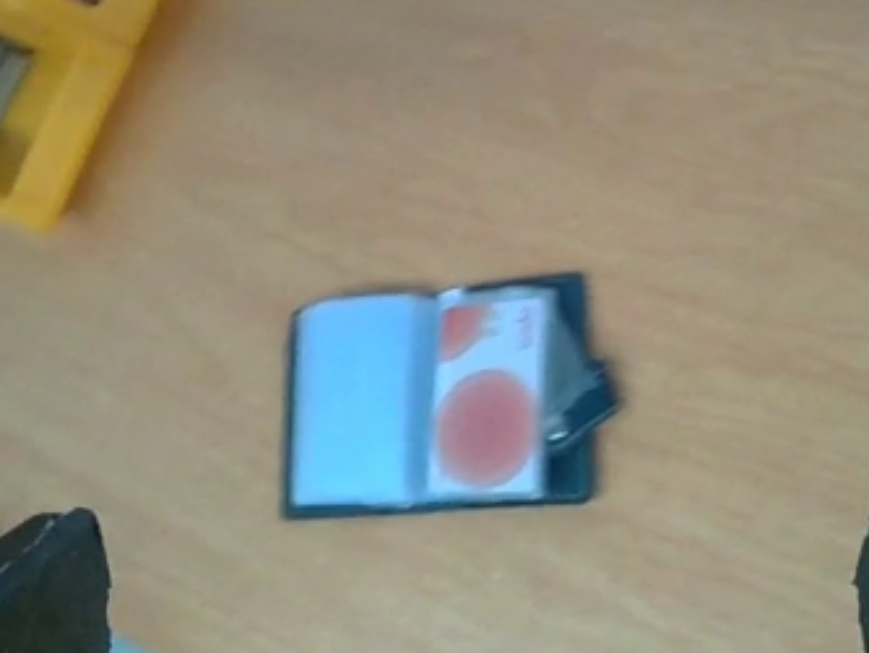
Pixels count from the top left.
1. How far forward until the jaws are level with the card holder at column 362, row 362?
Estimated 0.336 meters.
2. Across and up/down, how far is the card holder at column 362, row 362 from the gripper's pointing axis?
Go 0.057 meters to the left and 0.208 meters down.
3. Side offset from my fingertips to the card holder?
Roughly 0.057 meters to the left.
